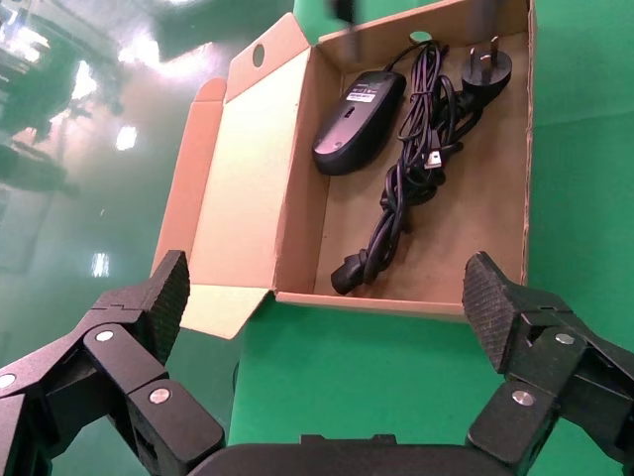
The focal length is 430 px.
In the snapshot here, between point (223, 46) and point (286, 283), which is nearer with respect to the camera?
point (286, 283)

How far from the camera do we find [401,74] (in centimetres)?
37.1

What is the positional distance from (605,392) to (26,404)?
126 millimetres

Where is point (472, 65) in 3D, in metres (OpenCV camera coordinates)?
(0.118, -0.131, 0.333)

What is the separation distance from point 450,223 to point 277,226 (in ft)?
0.459

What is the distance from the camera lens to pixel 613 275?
27.6 centimetres

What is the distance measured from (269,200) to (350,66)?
0.154m

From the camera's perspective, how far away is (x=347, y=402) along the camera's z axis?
34.4cm

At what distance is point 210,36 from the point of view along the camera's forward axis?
5.890 ft

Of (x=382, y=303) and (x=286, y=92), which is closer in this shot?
(x=382, y=303)

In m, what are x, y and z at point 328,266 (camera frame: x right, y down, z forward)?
(0.010, 0.025, 0.383)

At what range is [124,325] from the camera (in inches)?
4.42

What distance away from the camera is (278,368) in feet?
1.273

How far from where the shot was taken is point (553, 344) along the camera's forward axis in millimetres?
103

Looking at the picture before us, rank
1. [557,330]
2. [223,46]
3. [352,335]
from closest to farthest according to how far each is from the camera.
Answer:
[557,330] → [352,335] → [223,46]

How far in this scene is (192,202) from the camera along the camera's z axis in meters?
0.507

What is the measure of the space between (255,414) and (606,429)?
1.087 feet

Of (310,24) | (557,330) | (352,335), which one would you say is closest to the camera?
(557,330)

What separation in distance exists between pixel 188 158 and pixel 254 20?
137.2 centimetres

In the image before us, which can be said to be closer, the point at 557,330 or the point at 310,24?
the point at 557,330

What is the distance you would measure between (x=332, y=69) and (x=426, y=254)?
204 millimetres

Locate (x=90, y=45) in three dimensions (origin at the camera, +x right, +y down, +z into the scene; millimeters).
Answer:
(-1262, -1074, 2348)

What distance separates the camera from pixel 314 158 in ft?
1.269
